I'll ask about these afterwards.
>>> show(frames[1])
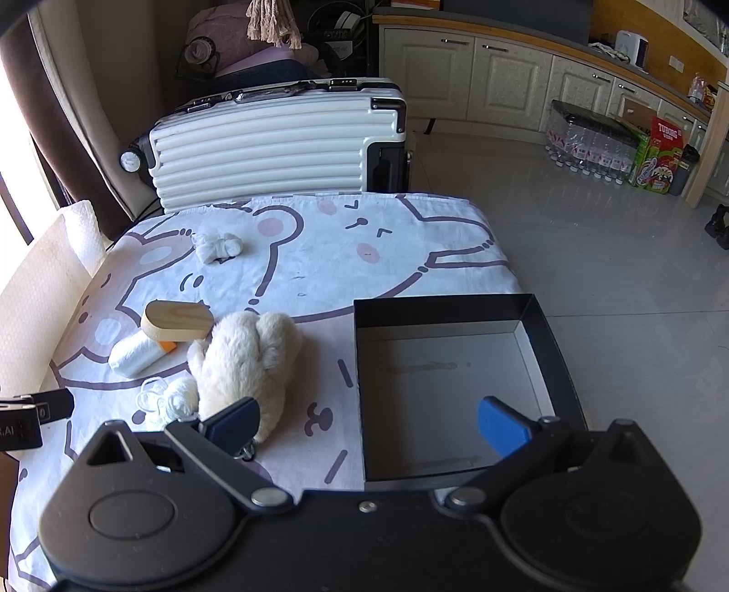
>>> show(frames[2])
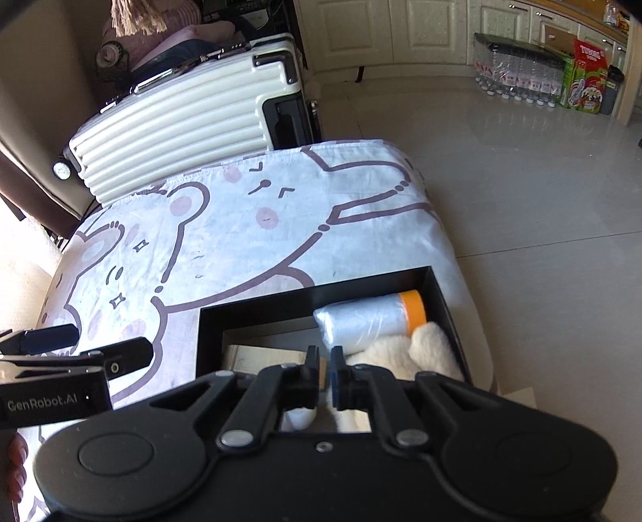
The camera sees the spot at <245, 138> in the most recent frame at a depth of 45.7 cm.
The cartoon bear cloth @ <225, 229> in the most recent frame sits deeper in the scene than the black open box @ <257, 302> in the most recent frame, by 15.1 cm.
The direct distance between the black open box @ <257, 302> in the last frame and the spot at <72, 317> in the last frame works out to 38.3 cm.
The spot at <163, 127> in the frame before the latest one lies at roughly 45.3 cm from the camera.
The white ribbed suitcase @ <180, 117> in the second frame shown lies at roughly 39.9 cm from the camera.
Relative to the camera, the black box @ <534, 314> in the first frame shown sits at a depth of 34.0 cm.
